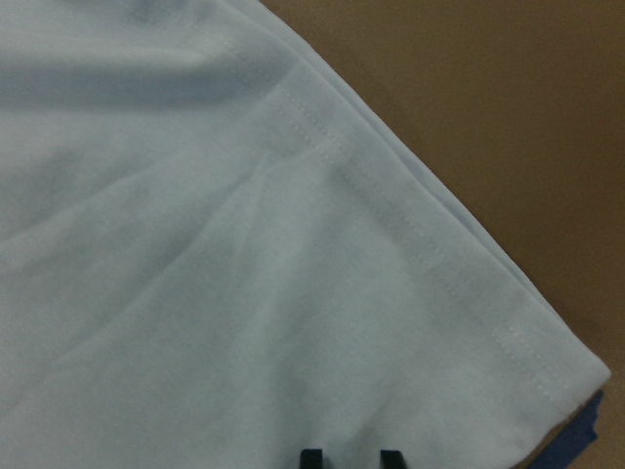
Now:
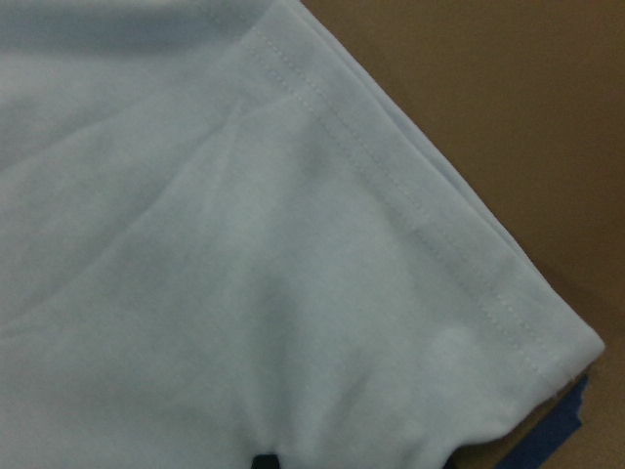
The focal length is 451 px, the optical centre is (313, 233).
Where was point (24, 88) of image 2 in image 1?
[69, 142]
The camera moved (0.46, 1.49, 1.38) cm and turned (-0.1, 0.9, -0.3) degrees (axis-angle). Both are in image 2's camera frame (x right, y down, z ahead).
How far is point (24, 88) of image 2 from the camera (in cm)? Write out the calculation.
Same point in image 1: (69, 142)
Lens distortion: small
Corrected for the turn = (69, 142) rotated by (0.1, -0.9, 0.3) degrees = (60, 139)
Disparity in y = 139 − 88 = 51 px
Pixels from centre = 139 − 233 = -94 px
Depth = (focal length × move down − pixels from centre × move ahead) / disparity = (451 × 1.49 − (-94) × 1.38) / 51 = (671.99 − (-129.72)) / 51 = 801.71 / 51 = 15.7 cm
